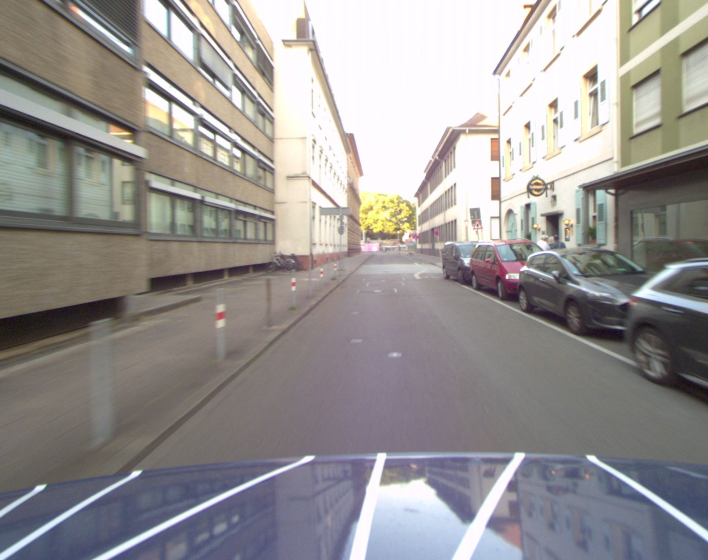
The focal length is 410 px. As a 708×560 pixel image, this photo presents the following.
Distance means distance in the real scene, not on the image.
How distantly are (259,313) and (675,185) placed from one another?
1045 cm

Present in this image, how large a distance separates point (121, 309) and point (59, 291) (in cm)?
198

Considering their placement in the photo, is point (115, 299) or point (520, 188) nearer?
point (115, 299)

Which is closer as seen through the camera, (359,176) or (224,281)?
(224,281)

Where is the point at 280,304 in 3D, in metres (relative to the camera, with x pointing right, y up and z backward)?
(-2.03, -0.64, -11.93)

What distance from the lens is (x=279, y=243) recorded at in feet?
83.0

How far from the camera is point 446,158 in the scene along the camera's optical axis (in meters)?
42.8

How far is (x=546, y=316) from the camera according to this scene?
8.07 m

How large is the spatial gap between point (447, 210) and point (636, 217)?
32.5 m

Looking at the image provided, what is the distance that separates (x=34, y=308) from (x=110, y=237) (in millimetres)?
1785

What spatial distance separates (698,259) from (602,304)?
25.0 feet

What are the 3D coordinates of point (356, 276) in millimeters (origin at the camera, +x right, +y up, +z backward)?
(270, 288, -23509)

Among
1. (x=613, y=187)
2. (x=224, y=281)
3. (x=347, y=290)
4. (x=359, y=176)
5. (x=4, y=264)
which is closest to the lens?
(x=4, y=264)

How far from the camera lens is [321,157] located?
30.5 metres

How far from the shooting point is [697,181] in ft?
27.0

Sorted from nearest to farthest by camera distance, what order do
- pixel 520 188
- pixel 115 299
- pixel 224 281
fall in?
1. pixel 115 299
2. pixel 224 281
3. pixel 520 188

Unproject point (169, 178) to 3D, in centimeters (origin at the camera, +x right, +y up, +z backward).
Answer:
(-564, 316, -1286)

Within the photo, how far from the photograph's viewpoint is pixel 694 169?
7.61 m

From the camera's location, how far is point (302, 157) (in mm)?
24784

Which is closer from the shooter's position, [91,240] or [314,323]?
[91,240]

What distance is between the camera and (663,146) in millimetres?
9274

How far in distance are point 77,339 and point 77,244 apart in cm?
162

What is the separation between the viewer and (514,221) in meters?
21.5
